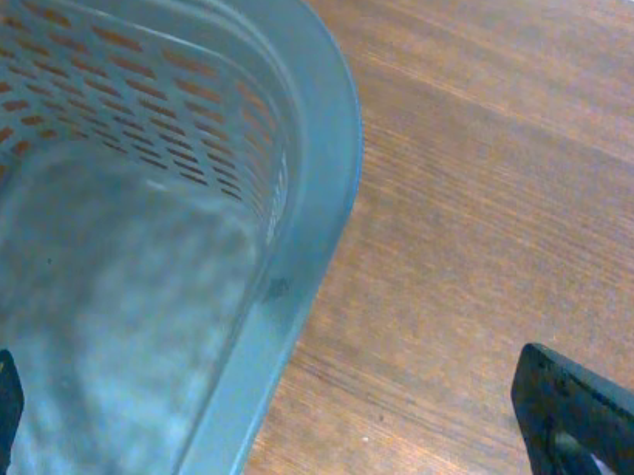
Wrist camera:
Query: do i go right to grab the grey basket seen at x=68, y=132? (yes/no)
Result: no
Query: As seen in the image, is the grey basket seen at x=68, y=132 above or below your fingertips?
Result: above
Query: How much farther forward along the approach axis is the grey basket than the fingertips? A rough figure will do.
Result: about 33 cm
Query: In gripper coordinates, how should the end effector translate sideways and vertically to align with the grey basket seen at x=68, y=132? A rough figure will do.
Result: 17 cm left, then 6 cm down
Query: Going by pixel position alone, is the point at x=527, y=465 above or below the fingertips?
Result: below
